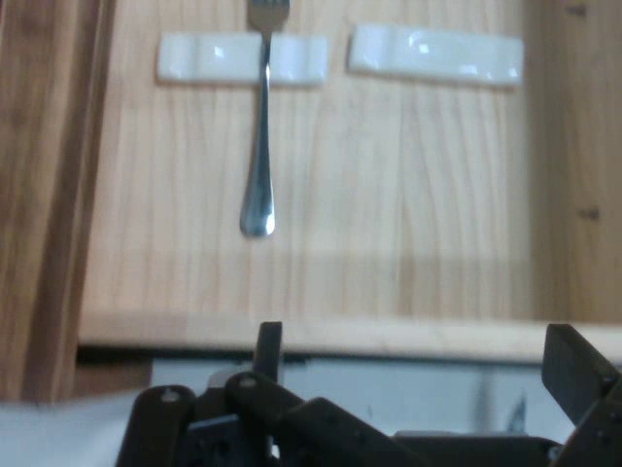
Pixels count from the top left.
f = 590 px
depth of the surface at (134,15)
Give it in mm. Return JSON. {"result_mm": 424}
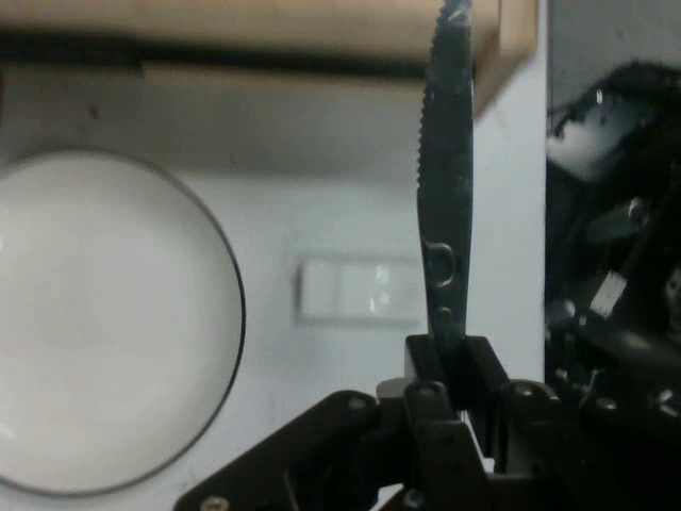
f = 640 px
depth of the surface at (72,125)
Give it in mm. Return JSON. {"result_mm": 375}
